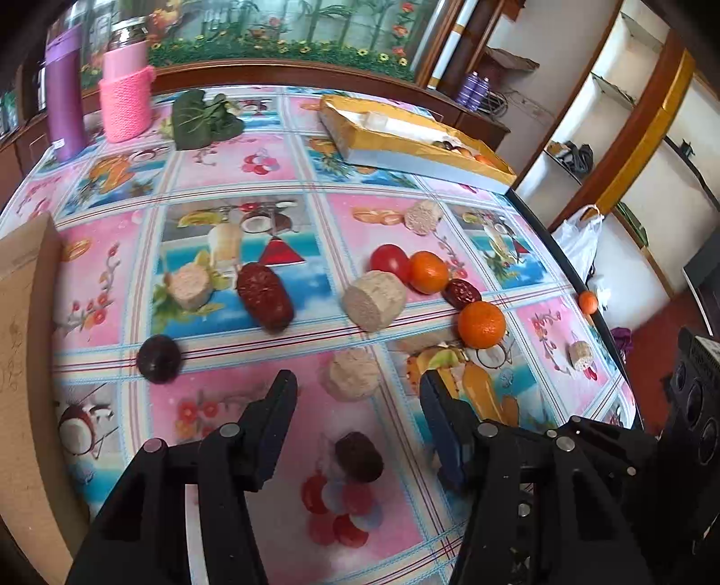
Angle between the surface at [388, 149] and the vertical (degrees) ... 8
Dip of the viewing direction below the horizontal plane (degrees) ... 50
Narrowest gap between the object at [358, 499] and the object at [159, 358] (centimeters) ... 10.5
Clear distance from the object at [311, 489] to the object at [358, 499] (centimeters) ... 0.9
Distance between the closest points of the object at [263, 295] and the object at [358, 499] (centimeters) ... 8.9
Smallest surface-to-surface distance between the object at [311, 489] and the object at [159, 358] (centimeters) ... 8.6
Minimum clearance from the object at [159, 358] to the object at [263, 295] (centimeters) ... 4.4
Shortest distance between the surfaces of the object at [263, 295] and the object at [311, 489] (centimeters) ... 7.8
